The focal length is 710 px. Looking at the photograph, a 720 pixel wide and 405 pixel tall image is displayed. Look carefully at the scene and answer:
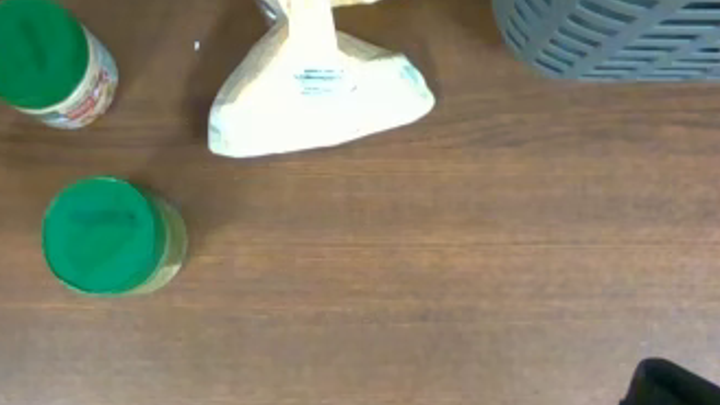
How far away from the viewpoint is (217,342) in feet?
1.49

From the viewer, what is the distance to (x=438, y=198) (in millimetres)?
463

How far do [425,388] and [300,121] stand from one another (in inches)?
7.07

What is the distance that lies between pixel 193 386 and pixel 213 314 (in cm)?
4.7

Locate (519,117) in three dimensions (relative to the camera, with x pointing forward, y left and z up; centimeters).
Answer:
(46.9, -9.9, 5.5)

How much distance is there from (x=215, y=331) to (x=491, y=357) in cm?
17.1

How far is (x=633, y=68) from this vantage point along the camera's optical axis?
0.42 meters

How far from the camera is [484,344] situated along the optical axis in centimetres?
45.4

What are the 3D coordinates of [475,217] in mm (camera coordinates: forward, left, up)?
(463, -70, -9)

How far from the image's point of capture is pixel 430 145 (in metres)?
0.47

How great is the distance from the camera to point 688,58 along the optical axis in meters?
0.38

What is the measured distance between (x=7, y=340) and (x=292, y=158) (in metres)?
0.23

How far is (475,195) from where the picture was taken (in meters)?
0.46

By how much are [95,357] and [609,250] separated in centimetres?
33.1

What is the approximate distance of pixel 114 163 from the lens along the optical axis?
46.5cm

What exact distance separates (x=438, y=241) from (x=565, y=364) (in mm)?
103

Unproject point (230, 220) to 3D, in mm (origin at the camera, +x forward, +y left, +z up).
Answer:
(461, 85, -11)

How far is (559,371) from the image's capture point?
0.45 metres
